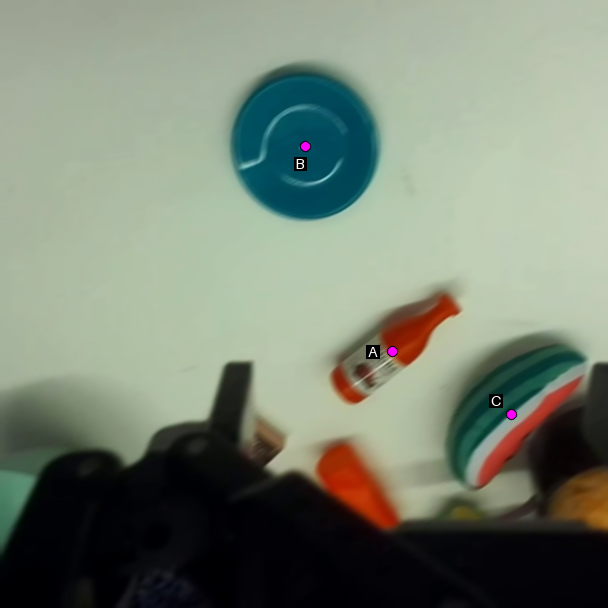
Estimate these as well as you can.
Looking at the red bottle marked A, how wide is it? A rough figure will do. 3 centimeters, roughly.
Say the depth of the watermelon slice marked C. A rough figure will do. Close to 45 centimeters.
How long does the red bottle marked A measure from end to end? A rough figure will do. Probably 11 centimeters.
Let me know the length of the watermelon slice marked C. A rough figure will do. 13 centimeters end to end.
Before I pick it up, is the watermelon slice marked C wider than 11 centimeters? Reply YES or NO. NO
